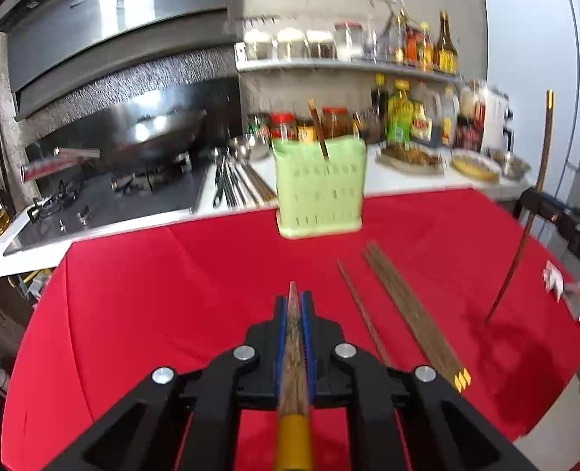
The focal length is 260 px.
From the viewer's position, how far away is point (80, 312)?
0.28 meters

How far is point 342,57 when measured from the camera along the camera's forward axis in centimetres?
62.5

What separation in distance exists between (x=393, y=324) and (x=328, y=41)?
2.438 ft

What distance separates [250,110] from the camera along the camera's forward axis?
77.1cm

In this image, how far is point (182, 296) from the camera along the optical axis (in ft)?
1.04

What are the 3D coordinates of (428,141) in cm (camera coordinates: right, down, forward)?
(51.0, -34.8, 81.0)

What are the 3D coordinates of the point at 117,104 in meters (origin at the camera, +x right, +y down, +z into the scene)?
(-0.580, -0.444, 0.641)

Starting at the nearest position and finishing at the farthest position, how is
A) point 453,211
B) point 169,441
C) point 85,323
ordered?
point 169,441, point 85,323, point 453,211

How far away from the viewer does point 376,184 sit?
573 mm

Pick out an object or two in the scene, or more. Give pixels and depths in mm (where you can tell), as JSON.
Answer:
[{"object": "red cloth", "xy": [165, 293], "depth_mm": 320}, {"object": "light green utensil holder", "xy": [319, 187], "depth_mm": 372}, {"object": "crumpled white wrapper", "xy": [554, 278]}, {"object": "brown chopstick", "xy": [293, 360]}, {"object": "stove", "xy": [132, 197], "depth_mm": 563}, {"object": "wok", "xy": [157, 130]}]

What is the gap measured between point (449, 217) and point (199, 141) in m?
0.77

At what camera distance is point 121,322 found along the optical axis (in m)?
0.28

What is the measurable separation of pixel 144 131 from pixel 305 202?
614 millimetres

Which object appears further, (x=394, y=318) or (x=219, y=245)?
(x=219, y=245)

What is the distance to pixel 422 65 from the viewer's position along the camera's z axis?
649mm

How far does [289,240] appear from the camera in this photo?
40.4 centimetres

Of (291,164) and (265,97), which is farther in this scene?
(265,97)

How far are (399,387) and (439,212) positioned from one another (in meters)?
0.49
